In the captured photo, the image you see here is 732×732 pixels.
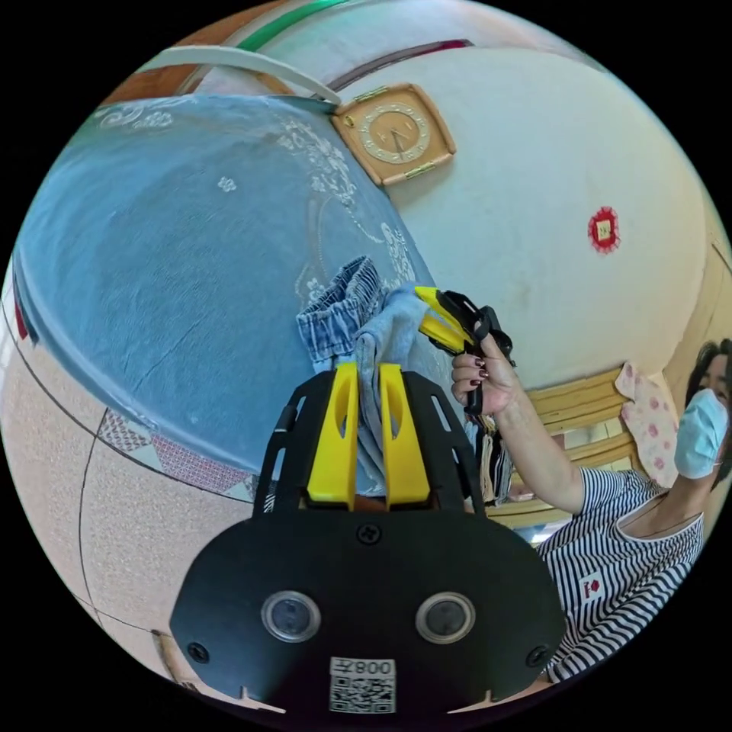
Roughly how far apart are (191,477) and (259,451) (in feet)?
2.277

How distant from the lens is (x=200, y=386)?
0.152m

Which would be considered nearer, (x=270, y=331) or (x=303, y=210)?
(x=270, y=331)

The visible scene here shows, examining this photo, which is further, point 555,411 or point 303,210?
point 555,411

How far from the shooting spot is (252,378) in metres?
0.196

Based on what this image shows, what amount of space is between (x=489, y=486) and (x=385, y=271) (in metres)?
1.474

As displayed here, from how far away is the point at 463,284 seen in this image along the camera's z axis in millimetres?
1310

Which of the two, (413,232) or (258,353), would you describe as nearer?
(258,353)

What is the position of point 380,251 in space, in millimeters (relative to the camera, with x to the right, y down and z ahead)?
(35, -389, 620)

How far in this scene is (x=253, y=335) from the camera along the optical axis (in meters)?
0.205

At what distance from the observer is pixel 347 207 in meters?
0.486

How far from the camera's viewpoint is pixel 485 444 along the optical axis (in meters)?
1.221

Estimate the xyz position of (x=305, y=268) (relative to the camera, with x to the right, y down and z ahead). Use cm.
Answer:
(-9.8, -16.1, 29.9)

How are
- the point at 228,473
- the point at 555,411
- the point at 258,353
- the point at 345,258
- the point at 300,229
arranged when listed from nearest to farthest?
the point at 258,353, the point at 300,229, the point at 345,258, the point at 228,473, the point at 555,411

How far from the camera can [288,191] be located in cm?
29.0

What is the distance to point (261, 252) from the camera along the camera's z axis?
229 millimetres

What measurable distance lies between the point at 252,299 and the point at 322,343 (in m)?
0.097

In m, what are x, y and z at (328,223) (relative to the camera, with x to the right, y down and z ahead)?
(-0.088, -0.322, 0.390)

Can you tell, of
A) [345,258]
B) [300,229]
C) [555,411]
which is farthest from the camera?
[555,411]

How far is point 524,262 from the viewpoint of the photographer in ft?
3.455

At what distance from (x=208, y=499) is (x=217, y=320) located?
0.804 meters

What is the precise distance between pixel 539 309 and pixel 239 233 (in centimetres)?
186.4

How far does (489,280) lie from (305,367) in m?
1.457
